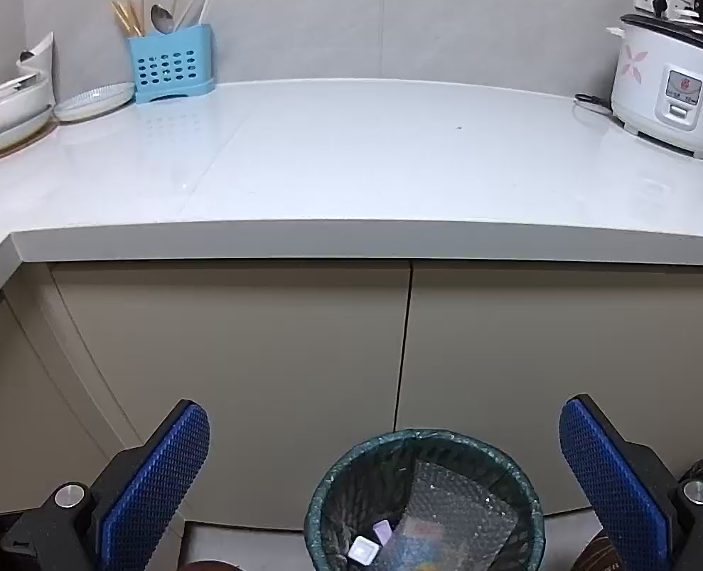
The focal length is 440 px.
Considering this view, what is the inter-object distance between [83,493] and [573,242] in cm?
39.0

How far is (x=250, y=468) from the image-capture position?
0.637m

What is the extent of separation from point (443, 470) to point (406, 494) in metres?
0.080

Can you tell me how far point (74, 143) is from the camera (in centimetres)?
55.5

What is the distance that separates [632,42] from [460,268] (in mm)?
546

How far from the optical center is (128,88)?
27.05 inches

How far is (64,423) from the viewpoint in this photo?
1.513ft

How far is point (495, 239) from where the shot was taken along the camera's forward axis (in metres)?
0.355

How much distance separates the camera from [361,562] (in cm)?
57.6

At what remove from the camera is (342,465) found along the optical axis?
510 millimetres

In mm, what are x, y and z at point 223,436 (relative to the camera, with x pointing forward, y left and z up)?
(577, 184, -212)

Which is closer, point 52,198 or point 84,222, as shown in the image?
point 84,222

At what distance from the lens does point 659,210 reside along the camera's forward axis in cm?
38.1

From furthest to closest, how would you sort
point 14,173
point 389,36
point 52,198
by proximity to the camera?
point 389,36
point 14,173
point 52,198

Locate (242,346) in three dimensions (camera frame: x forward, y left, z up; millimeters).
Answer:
(460, 119, -66)

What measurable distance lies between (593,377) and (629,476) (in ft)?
1.649

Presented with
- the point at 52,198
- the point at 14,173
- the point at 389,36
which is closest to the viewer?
the point at 52,198

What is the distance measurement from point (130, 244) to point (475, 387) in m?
0.408

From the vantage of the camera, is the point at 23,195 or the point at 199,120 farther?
the point at 199,120

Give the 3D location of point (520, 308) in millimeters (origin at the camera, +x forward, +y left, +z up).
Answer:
(424, -172, -23)

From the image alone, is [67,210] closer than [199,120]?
Yes

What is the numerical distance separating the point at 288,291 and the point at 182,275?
10.5 centimetres

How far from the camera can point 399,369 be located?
48.4cm
